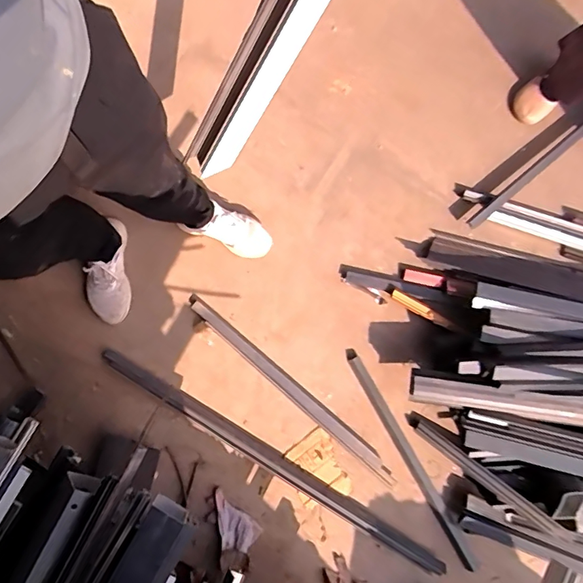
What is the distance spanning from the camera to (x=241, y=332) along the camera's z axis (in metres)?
1.339

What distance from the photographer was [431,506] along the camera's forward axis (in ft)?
4.506

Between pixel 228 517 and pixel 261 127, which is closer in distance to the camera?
pixel 228 517

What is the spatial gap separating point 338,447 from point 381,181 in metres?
0.781

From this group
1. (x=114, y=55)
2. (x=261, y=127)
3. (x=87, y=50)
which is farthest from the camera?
(x=261, y=127)

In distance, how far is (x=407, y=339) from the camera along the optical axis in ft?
4.659

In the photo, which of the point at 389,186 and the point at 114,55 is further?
the point at 389,186

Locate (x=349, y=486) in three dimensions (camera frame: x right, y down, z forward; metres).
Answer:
(0.149, 0.517, 1.346)

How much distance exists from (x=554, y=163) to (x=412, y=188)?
0.434m

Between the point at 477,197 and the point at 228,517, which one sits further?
the point at 477,197

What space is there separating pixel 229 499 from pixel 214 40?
4.299 feet

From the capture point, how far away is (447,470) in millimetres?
1371

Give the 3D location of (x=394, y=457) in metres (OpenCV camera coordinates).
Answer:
(0.273, 0.444, 1.365)

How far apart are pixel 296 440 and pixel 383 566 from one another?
0.381 metres

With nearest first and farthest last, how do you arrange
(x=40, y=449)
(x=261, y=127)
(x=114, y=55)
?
(x=114, y=55) < (x=40, y=449) < (x=261, y=127)

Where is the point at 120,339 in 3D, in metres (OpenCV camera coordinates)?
(-0.487, 0.133, 1.311)

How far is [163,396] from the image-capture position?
1.266 metres

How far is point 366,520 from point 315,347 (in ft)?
1.502

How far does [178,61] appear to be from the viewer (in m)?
1.425

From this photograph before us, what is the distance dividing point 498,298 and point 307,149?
687 mm

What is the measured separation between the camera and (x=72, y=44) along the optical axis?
44.0cm

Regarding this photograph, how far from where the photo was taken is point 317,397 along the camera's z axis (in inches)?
53.08

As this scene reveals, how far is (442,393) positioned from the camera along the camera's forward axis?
1.234 meters
